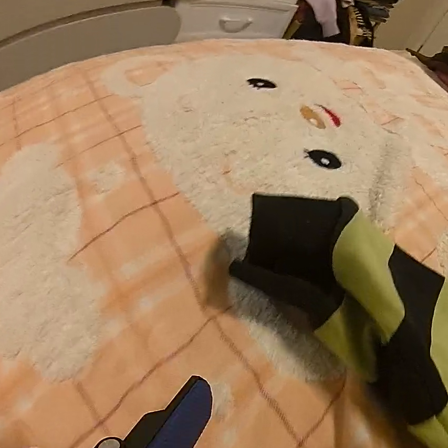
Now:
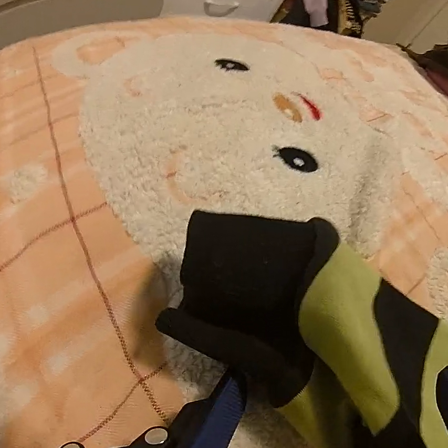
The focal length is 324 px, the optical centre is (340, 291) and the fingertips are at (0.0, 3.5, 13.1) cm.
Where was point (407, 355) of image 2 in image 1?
[418, 301]
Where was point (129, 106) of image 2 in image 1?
[185, 120]
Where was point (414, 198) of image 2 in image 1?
[424, 187]
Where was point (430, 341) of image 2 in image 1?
[438, 293]
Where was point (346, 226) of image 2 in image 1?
[366, 209]
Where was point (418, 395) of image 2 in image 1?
[429, 331]
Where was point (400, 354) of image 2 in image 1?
[412, 298]
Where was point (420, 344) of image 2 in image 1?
[430, 295]
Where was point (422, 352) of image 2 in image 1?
[431, 301]
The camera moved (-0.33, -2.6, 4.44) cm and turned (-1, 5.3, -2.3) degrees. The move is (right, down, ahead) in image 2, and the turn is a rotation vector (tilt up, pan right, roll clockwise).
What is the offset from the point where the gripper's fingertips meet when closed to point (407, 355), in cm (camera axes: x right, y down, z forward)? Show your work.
Same point in image 1: (418, 301)
Lens distortion: small
Without the rotation = (418, 301) rotated by (1, -5.3, 2.3) degrees = (387, 298)
Shift in y = 298 − 355 = -57 px
Pixels from centre = 298 − 291 = 7 px
Depth = (focal length × move down − pixels from centre × move ahead) ÷ shift = (324 × (-2.6) − 7 × 4.44) ÷ (-57) = (-842.4 − 31.08) ÷ (-57) = -873.48 ÷ (-57) = 15.3 cm
Right of the camera = (x − centre x) × depth ÷ focal length = (407 − 340) × 15.3 ÷ 324 = 3.2 cm
Down from the camera = (y − centre y) × depth ÷ focal length = (355 − 291) × 15.3 ÷ 324 = 3.0 cm
Offset = (right, down, depth) − fingertips = (3.2, 3.0, 15.3) − (0.0, 3.5, 13.1) = (3.2, -0.5, 2.2) cm
If I closed now, would that point be between the fingertips? no
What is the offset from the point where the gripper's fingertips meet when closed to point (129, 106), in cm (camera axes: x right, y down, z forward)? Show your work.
Same point in image 1: (185, 120)
Lens distortion: too large to triangulate
Depth by eye ≈ 14.3 cm
Right of the camera ≈ -13.0 cm
Down from the camera ≈ -11.4 cm
Offset = (right, down, depth) − fingertips = (-13.0, -11.4, 14.3) − (0.0, 3.5, 13.1) = (-13.0, -14.9, 1.2) cm
If I closed now, would that point be between the fingertips? no
